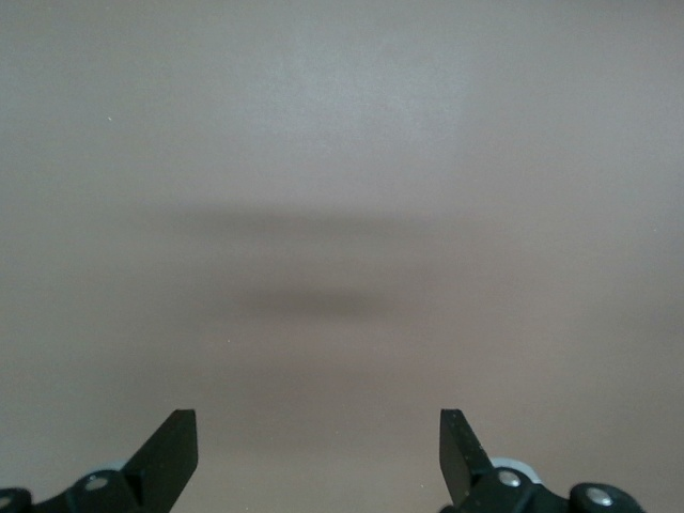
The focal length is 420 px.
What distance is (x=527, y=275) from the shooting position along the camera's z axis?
509mm

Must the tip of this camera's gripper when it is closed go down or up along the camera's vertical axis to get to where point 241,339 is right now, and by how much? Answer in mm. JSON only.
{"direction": "down", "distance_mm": 35}

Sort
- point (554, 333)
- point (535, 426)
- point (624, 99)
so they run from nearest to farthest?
point (624, 99)
point (554, 333)
point (535, 426)

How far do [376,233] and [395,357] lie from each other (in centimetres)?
16.3

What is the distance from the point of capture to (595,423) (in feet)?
1.868

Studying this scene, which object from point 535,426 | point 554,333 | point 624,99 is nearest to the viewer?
point 624,99

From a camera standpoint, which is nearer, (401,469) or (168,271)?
(168,271)

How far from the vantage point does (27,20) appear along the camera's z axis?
416 mm

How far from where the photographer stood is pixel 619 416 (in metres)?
0.568

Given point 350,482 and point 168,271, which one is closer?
point 168,271

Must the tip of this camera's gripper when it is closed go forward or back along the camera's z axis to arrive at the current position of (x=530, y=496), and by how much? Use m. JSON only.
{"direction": "back", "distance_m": 0.067}

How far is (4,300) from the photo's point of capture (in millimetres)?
489

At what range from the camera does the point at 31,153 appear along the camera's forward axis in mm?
448

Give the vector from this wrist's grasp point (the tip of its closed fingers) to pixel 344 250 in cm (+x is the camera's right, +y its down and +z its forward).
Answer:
(1.0, -7.5, 32.6)

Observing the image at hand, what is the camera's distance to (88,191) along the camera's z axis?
461mm

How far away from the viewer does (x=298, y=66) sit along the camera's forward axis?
1.435 feet

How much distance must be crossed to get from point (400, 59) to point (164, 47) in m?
0.248

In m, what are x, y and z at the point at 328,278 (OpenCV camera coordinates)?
(-0.020, 0.021, 0.498)

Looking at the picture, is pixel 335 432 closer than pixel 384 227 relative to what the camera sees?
No

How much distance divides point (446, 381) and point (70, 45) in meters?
0.575

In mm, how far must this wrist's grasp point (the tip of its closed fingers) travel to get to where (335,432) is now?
424

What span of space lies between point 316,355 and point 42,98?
0.417 meters

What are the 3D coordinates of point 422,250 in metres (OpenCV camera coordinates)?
(0.092, -0.013, 0.495)

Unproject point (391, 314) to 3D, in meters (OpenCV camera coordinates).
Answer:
(0.057, 0.066, 0.514)

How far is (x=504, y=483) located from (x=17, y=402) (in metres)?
0.634

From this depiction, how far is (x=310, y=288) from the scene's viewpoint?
0.500m

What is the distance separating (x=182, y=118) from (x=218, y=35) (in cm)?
9.3
